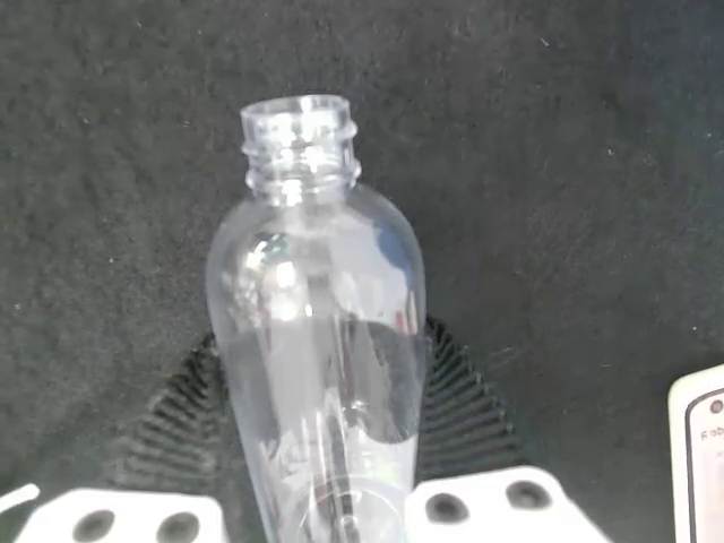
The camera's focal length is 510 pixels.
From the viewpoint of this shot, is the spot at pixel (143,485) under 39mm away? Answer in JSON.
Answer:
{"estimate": false}
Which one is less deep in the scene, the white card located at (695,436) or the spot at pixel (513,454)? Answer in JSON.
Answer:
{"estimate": "spot at pixel (513,454)"}
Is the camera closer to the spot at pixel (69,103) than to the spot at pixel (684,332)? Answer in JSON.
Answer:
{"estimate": true}
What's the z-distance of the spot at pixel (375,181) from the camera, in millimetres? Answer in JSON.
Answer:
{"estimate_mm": 151}
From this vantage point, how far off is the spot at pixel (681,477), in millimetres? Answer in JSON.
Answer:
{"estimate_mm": 184}
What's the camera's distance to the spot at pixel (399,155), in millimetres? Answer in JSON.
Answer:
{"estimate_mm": 151}
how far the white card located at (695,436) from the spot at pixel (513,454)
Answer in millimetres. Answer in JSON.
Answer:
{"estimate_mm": 133}
